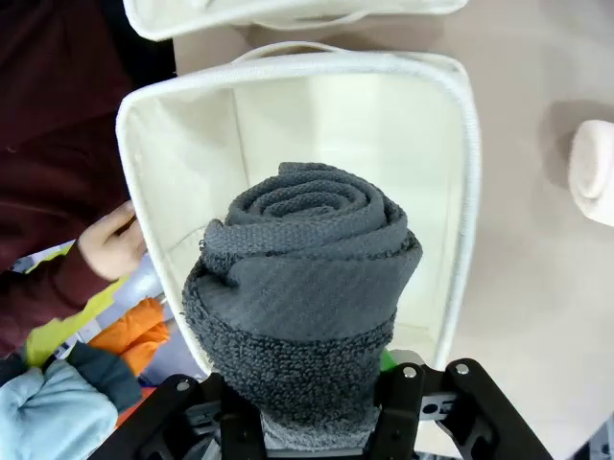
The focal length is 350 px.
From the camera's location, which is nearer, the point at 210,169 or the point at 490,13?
the point at 490,13

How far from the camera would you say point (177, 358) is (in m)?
2.17

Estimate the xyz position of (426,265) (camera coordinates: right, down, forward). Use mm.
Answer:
(115, 29, 320)

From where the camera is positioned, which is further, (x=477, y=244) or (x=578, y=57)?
(x=477, y=244)

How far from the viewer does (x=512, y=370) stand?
1.122 feet

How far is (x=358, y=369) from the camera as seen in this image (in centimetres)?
9.6

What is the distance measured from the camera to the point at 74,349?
1211 millimetres

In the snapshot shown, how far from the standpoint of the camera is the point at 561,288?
274mm

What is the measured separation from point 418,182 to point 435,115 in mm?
60

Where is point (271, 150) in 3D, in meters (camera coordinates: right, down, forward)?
(-0.034, -0.080, 0.322)

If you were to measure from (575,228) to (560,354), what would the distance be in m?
0.16

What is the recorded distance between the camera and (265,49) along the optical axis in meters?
0.27

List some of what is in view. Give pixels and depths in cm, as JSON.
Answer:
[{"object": "dark grey towel", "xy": [307, 278], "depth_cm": 8.3}]

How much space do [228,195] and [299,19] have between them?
16.9cm

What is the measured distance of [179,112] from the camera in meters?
0.24

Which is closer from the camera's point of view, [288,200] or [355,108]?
[288,200]

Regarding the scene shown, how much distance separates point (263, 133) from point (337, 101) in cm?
7.9

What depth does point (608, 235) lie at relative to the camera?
0.755 ft
